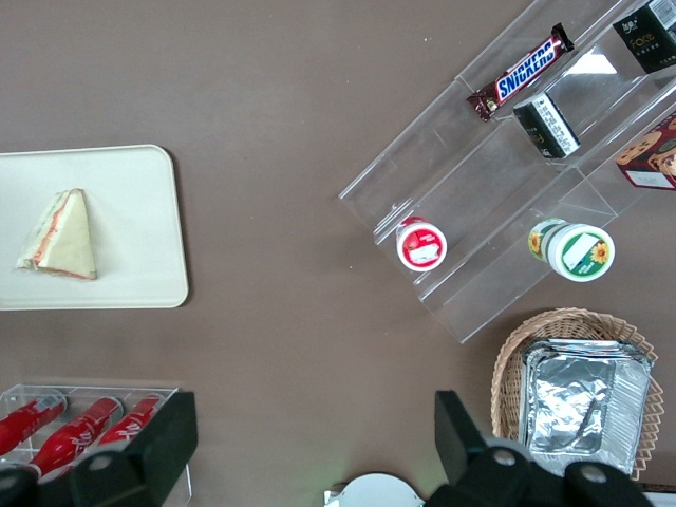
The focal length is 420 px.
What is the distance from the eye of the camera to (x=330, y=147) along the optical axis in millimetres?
582

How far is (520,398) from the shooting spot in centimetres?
59.1

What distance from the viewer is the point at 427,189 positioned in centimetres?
58.4

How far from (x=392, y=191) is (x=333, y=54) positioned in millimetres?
197

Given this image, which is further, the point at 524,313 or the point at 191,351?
the point at 191,351

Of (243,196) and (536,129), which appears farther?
(243,196)

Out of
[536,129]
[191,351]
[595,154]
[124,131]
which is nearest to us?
[536,129]

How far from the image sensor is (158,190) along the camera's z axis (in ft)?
2.010

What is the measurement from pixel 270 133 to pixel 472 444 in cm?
53.9

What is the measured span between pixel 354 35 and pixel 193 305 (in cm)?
45.3

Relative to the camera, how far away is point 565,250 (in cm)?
37.2

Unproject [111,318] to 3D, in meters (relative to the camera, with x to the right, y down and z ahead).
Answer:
(-0.369, 0.108, 0.668)

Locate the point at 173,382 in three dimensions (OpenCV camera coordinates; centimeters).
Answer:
(-28.5, 22.1, 70.2)

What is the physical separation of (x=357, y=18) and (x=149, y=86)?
29.8 cm

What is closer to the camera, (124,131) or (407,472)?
(124,131)

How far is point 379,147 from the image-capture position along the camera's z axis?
577 millimetres

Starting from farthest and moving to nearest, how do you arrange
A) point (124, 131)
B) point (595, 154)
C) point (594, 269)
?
1. point (124, 131)
2. point (595, 154)
3. point (594, 269)

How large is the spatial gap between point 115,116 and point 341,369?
1.626 ft

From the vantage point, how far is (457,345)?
0.633 meters

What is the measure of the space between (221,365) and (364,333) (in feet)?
0.778

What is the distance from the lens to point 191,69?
574mm

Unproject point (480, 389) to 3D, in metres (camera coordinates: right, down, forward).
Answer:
(0.208, 0.214, 0.647)

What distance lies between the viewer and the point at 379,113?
1.859 feet
